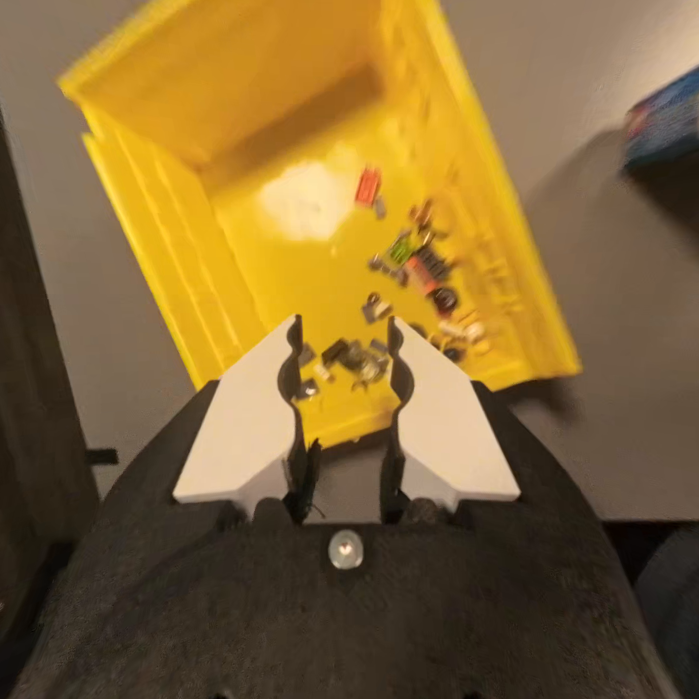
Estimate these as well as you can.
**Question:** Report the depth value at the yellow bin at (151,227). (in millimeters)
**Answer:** 202 millimeters

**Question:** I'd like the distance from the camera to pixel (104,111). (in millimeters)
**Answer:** 201 millimeters

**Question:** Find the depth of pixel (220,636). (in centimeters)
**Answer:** 4.1 centimeters

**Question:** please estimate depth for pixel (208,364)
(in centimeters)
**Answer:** 20.2 centimeters

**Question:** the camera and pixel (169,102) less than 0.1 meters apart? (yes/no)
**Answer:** No

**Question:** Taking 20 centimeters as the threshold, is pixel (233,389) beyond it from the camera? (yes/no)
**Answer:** No

